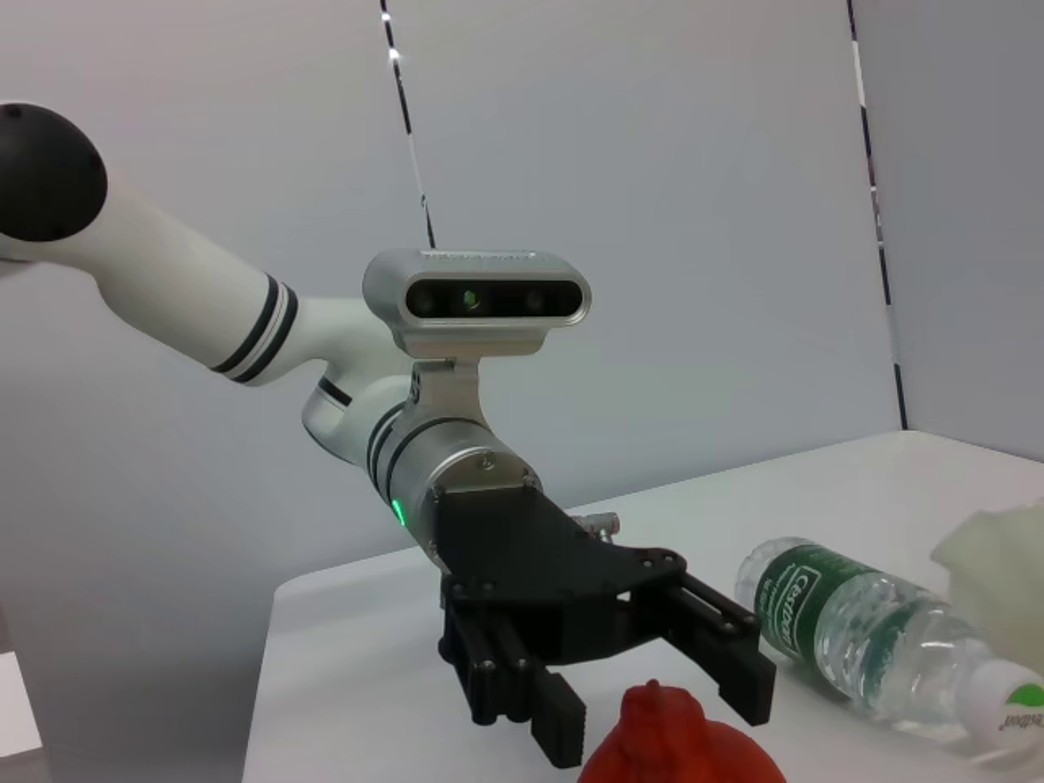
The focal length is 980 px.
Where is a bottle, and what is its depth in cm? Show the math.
Position in the image: (883, 640)
Opposite edges: (855, 702), (933, 596)
Size in the image = √((933 − 855)² + (702 − 596)²) = 132 px
Real size ≈ 6.1 cm
Distance = focal length × real size / size in the image = 980 × 6.1 / 132 = 45.3 cm
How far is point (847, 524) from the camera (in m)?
0.716
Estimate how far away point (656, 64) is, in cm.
86.2
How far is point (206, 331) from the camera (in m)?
0.494
